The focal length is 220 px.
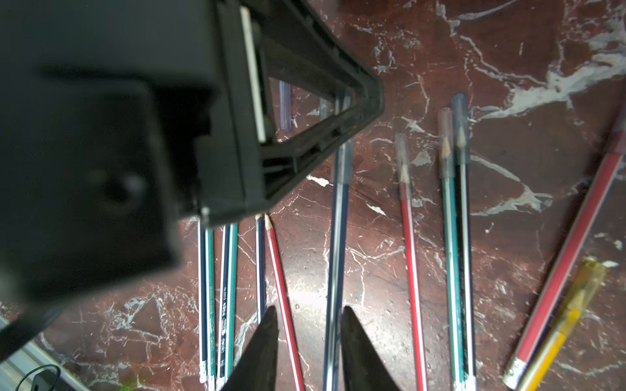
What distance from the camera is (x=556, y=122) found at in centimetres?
14.8

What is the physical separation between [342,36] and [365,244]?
0.541 feet

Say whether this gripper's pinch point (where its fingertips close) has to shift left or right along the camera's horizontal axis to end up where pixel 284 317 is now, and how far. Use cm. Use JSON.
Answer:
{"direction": "left", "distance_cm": 2.0}

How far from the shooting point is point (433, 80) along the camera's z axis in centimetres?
16.8

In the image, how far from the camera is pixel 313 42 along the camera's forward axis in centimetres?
7.3

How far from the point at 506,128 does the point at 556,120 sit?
0.028 meters

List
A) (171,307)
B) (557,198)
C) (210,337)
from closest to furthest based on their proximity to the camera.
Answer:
(557,198) → (210,337) → (171,307)

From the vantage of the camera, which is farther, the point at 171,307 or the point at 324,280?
the point at 171,307

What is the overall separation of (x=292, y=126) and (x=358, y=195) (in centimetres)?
8.2

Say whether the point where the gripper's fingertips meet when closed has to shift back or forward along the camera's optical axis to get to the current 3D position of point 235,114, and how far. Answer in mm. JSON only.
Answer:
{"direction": "back", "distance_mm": 46}

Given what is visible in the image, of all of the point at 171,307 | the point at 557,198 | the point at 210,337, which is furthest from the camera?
the point at 171,307

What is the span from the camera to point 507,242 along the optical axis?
155 millimetres

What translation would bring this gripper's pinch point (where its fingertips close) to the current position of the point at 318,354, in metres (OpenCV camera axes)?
(0.009, 0.079, 0.094)

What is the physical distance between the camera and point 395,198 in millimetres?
175

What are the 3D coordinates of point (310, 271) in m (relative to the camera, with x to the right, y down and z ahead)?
(0.002, 0.064, 0.192)

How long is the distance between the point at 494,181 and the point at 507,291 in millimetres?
73

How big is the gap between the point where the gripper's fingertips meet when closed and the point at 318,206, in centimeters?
10.4

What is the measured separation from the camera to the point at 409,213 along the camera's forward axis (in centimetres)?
16.8

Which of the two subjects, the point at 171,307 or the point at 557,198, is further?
the point at 171,307

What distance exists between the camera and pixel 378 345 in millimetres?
177

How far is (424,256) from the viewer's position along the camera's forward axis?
0.169 meters

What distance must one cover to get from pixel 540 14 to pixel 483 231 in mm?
145

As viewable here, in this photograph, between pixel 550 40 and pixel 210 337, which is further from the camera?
pixel 210 337

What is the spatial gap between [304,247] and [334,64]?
0.143 m

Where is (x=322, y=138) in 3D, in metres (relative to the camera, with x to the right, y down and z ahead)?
(0.005, -0.017, 0.075)

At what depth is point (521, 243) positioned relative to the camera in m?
0.153

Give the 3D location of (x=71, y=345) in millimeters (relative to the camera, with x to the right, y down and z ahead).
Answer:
(-293, 177, 273)
